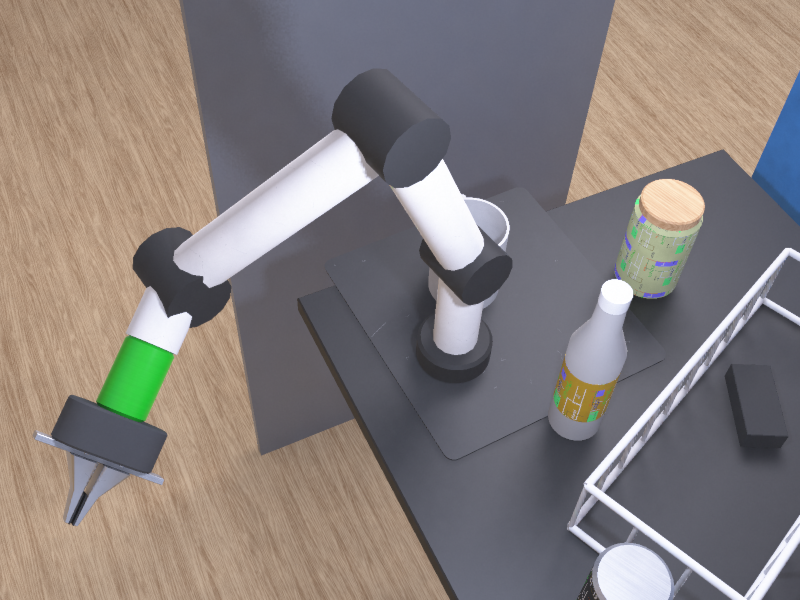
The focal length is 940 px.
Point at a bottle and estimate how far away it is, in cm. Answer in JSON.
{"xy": [591, 366], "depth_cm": 94.8}
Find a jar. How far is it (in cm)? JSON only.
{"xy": [659, 237], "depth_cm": 109.9}
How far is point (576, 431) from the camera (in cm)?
104.3
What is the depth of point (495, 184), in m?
1.721
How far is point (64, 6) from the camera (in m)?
3.041
